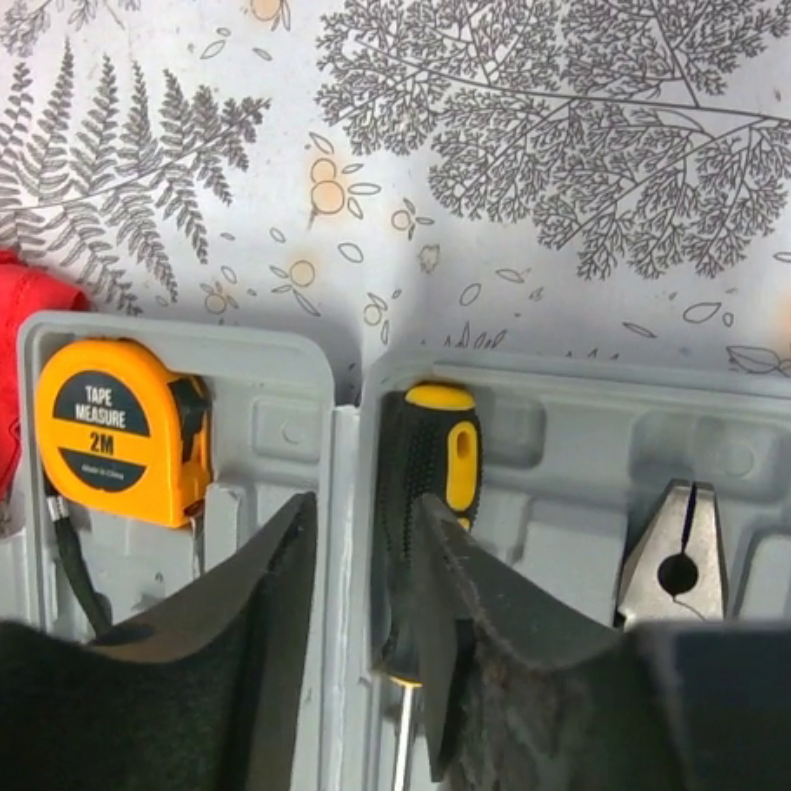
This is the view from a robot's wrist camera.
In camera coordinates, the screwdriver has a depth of 177 mm.
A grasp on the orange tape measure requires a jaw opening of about 60 mm.
